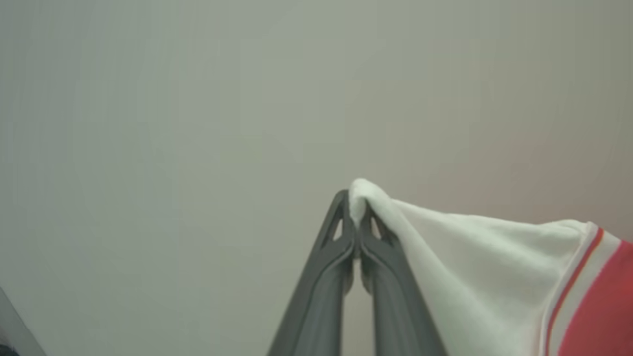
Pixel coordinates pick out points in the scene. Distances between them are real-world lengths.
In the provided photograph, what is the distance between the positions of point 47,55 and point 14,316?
0.233 meters

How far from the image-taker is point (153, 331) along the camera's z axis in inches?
10.94

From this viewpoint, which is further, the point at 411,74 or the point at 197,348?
the point at 197,348

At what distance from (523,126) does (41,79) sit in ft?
1.459

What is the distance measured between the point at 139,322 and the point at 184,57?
0.759 ft

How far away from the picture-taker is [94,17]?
11.73 inches

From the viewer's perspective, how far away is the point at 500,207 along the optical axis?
277 mm

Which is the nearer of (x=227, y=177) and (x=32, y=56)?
(x=227, y=177)

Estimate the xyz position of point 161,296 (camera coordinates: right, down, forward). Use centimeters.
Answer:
(-13.0, 9.9, 27.3)

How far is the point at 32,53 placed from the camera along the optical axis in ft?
1.015

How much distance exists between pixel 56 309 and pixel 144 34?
25.0cm

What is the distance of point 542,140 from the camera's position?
0.896ft

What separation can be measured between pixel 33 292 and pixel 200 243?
0.466ft

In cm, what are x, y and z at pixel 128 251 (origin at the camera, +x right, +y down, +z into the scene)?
(-15.2, 6.0, 26.5)

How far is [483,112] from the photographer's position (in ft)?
0.860

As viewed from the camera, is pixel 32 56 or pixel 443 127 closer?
pixel 443 127

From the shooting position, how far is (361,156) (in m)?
0.265

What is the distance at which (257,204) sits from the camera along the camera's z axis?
266 mm

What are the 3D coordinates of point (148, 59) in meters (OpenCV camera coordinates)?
(-0.144, -0.103, 0.281)

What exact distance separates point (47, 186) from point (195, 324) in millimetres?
160

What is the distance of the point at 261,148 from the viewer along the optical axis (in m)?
0.258
